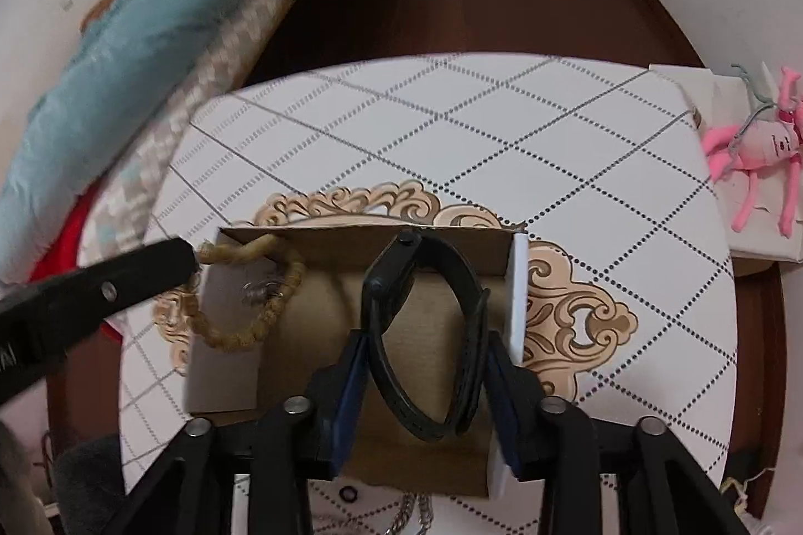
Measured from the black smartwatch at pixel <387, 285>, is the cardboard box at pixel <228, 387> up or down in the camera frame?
down
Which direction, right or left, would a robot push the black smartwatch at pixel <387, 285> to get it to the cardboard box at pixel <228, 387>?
left
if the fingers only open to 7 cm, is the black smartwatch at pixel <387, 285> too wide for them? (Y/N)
N
